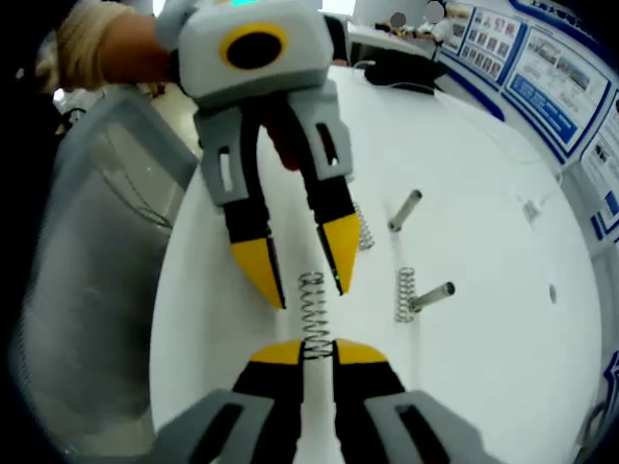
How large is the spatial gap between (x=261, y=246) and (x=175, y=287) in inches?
5.12

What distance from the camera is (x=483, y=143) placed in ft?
1.266

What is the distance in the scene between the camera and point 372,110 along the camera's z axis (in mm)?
369

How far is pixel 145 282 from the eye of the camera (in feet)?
0.671

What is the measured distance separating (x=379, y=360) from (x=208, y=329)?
0.494 feet

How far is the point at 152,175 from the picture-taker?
125.5 centimetres

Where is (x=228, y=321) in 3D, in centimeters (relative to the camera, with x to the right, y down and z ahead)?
(-7.1, 7.7, 16.9)

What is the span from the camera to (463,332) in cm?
17.1

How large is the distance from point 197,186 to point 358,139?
0.238m

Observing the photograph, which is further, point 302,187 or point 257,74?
point 302,187

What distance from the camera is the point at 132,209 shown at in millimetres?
225

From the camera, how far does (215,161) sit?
0.362ft

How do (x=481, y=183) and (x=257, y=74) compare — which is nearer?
(x=257, y=74)

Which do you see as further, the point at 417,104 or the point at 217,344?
the point at 417,104

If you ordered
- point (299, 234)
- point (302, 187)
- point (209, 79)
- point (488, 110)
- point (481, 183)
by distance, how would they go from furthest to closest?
1. point (488, 110)
2. point (481, 183)
3. point (302, 187)
4. point (299, 234)
5. point (209, 79)

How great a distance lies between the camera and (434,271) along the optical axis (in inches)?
8.10

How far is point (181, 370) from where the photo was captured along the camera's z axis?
0.140 meters

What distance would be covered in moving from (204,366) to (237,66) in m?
0.209

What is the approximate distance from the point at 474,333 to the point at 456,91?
359.3cm

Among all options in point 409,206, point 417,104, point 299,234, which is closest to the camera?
point 409,206

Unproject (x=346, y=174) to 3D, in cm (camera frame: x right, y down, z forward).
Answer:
(2.0, -3.2, 11.6)

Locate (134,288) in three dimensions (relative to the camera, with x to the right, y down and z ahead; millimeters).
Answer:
(-200, 62, 184)

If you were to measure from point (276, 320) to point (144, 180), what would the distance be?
5.345 ft
